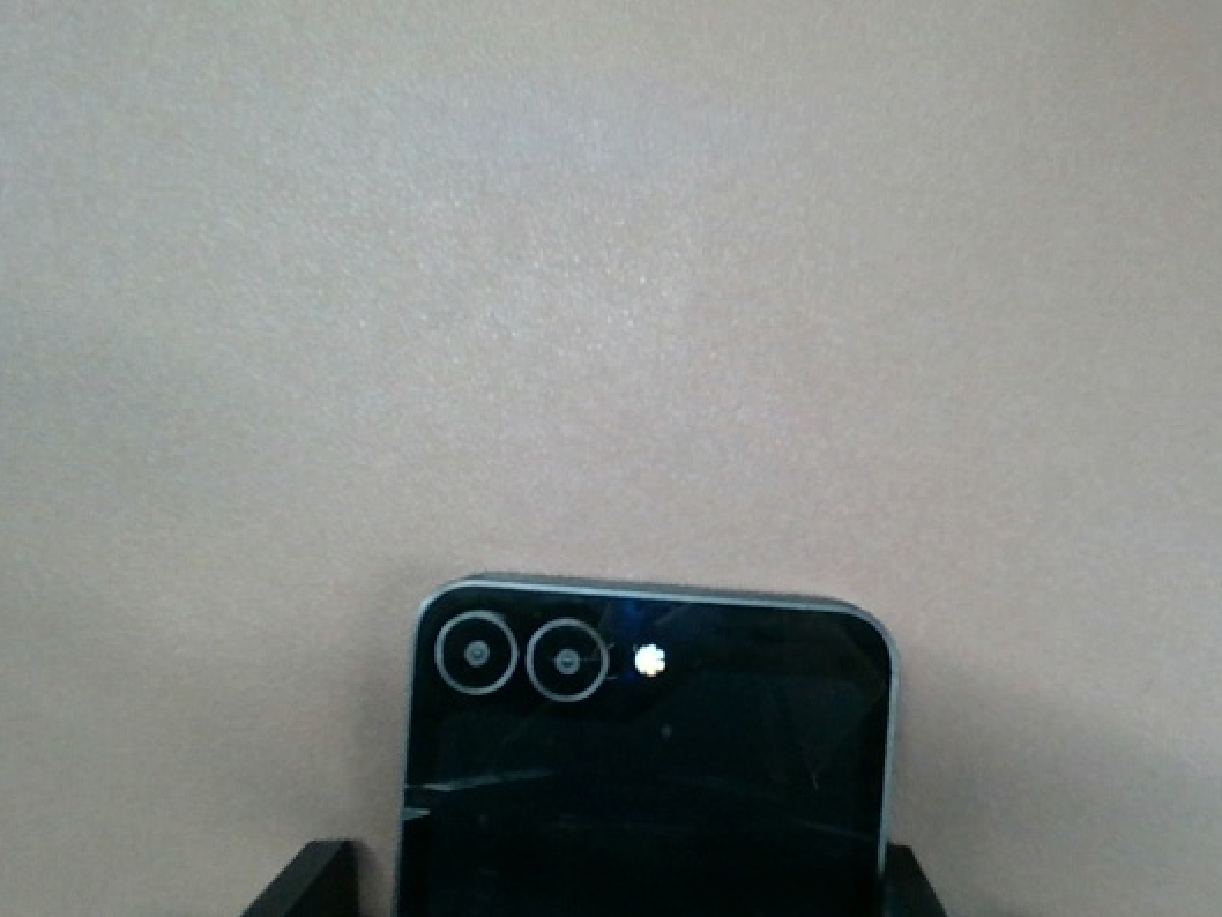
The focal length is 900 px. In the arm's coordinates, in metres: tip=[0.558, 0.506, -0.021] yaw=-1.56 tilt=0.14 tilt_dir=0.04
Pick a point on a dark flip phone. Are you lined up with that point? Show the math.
Dark flip phone: pixel (647, 841)
Spot straight below the gripper: (619, 867)
Offset right in the image ≈ 0.007 m
Offset up in the image ≈ 0.013 m
Image right, in the arm's axes = (cos(yaw), sin(yaw)) = (cos(-1.56), sin(-1.56)) = (0.011, -1.000)
Image up, in the arm's axes = (-sin(yaw), cos(yaw)) = (1.000, 0.011)
Move = offset right × image right + offset up × image up = 0.007 × (0.011, -1.000) + 0.013 × (1.000, 0.011) = (0.013, -0.007) m
Target = tip + move = (0.558, 0.506) + (0.013, -0.007) = (0.571, 0.499) m
Length of the move = √(0.013² + (-0.007)²) = 0.015 m
Lined up (within 0.02 m)? 0.015 < 0.02, so yes
